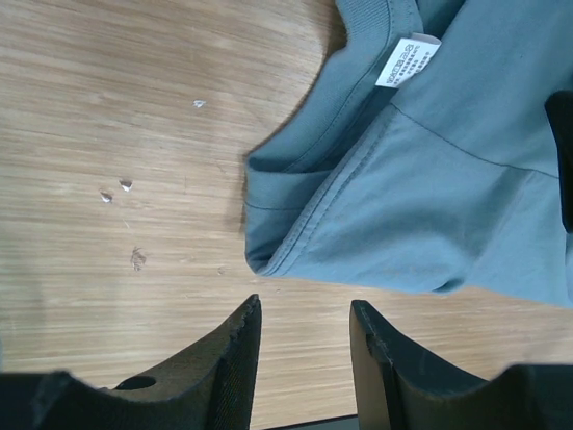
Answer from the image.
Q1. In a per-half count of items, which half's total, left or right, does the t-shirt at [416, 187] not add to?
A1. left

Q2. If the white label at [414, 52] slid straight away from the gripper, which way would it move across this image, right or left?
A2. right

